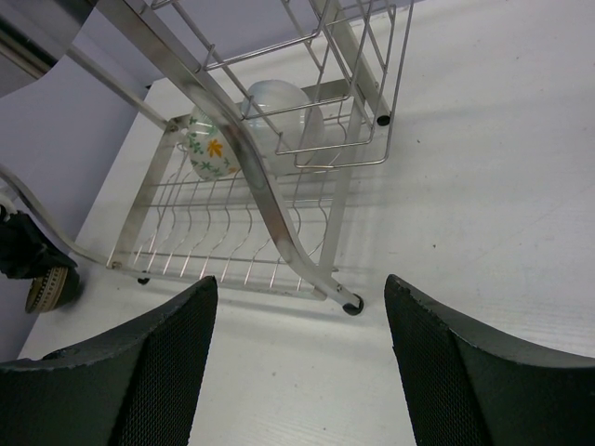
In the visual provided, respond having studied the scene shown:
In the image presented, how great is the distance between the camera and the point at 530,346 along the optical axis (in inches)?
3.09

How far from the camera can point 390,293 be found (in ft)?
0.453

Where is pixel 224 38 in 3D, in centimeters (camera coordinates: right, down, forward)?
(-17.3, -40.9, 77.9)

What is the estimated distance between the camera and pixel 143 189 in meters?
0.594

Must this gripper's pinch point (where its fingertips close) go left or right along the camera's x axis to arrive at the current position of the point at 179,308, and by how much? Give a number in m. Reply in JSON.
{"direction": "left", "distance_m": 0.035}

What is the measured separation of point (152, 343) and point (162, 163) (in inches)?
23.64

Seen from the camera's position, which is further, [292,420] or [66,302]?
[66,302]

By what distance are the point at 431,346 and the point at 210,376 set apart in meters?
0.417

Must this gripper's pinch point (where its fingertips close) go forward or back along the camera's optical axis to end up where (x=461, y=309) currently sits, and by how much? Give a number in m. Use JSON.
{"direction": "forward", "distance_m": 0.196}

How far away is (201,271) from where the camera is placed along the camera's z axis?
53.8cm

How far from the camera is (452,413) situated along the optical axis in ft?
0.272

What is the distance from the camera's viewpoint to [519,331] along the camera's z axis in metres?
0.316

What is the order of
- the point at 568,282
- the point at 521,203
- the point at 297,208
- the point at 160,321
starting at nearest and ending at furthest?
the point at 160,321 → the point at 568,282 → the point at 521,203 → the point at 297,208

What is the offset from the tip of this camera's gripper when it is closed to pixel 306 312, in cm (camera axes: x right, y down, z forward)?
(0.3, 7.9, 27.6)

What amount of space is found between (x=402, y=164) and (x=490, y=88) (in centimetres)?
13.4

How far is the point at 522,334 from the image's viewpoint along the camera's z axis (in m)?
0.313

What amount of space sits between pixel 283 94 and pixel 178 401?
0.346 metres

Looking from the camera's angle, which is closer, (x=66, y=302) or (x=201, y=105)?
(x=201, y=105)

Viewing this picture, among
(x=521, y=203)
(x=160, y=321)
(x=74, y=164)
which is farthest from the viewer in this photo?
(x=74, y=164)

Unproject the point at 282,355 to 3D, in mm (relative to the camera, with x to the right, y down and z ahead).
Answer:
(-26, 145, 417)

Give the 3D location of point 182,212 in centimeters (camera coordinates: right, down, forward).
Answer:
(-20.8, -2.8, 62.0)

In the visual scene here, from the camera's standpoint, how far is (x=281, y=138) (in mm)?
388

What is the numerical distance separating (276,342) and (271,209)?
8.87 inches

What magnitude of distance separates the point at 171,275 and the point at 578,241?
1.690 ft

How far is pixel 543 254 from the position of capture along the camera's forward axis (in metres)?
0.330

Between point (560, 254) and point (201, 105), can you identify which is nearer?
point (201, 105)

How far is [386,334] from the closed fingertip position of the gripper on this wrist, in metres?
0.253
